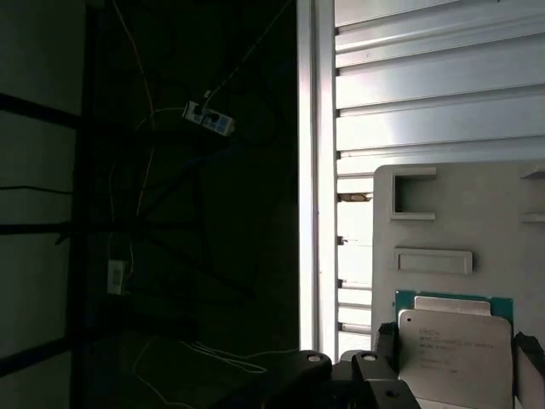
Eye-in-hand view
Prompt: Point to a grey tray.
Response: (443, 213)

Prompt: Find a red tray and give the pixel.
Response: Not visible.

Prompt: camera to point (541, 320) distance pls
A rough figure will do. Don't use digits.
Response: Twenty-three centimetres.

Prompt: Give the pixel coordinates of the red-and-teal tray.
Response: No red-and-teal tray in this image.

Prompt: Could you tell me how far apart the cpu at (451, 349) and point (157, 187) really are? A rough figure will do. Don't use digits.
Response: One hundred forty-two centimetres.

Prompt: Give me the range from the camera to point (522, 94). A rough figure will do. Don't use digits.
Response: Twenty-five centimetres.

